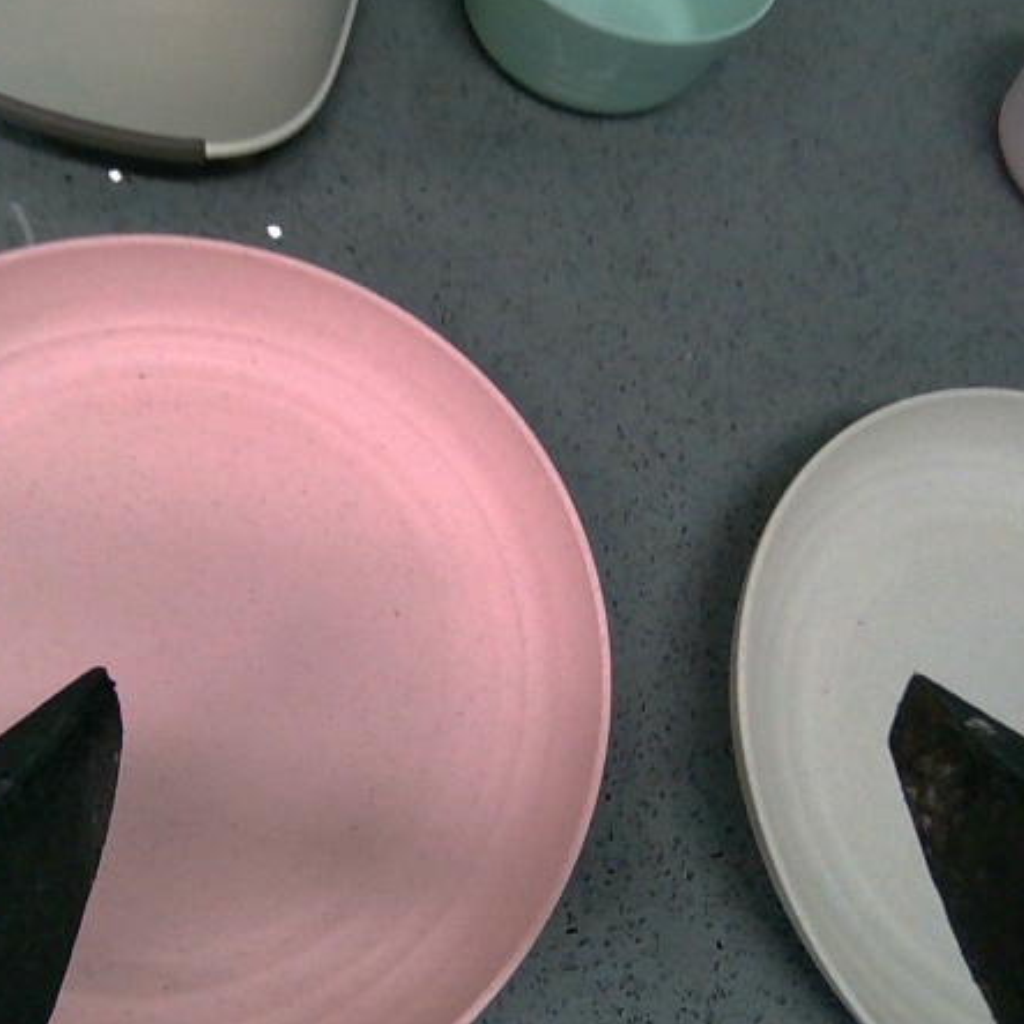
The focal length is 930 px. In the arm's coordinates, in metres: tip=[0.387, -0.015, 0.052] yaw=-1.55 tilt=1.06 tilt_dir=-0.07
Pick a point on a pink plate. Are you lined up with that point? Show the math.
Pink plate: at (139, 641)
Spot straight below the gripper: (348, 907)
Gap right in the picture ~ -0.058 m
Gap up in the picture ~ 0.061 m
Picture right, in the arm's axes = (cos(yaw), sin(yaw)) = (cos(-1.55), sin(-1.55)) = (0.021, -1.000)
Picture up, in the arm's axes = (-sin(yaw), cos(yaw)) = (1.000, 0.021)
Move = gap right * picture right + gap up * picture up = -0.058 * (0.021, -1.000) + 0.061 * (1.000, 0.021) = (0.060, 0.059) m
New position = tip + move = (0.387, -0.015) + (0.060, 0.059) = (0.447, 0.044) m
Length of the move = sqrt(0.060**2 + 0.059**2) = 0.084 m
Lined up (within 0.02 m)? 0.084 >= 0.02, so no
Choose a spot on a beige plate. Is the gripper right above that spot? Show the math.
Beige plate: at (971, 666)
Spot straight below the gripper: (348, 907)
Gap right in the picture ~ 0.189 m
Gap up in the picture ~ 0.074 m
Picture right, in the arm's axes = (cos(yaw), sin(yaw)) = (cos(-1.55), sin(-1.55)) = (0.021, -1.000)
Picture up, in the arm's axes = (-sin(yaw), cos(yaw)) = (1.000, 0.021)
Move = gap right * picture right + gap up * picture up = 0.189 * (0.021, -1.000) + 0.074 * (1.000, 0.021) = (0.078, -0.187) m
New position = tip + move = (0.387, -0.015) + (0.078, -0.187) = (0.465, -0.202) m
Length of the move = sqrt(0.078**2 + (-0.187)**2) = 0.203 m
Lined up (within 0.02 m)? 0.203 >= 0.02, so no
